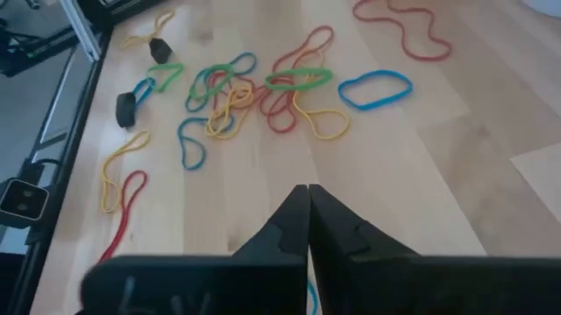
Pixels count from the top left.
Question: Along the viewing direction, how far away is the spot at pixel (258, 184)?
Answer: 0.275 m

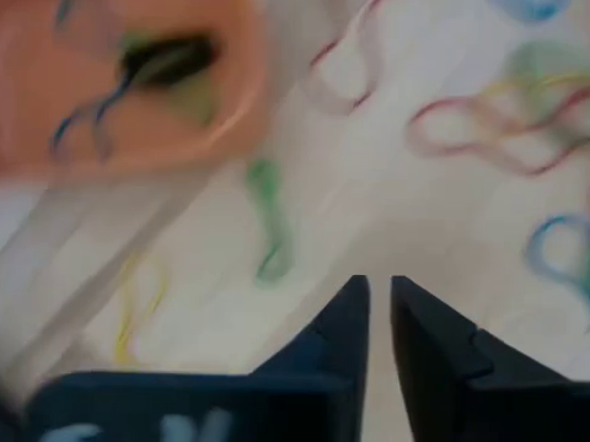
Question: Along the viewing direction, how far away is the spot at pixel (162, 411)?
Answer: 0.037 m

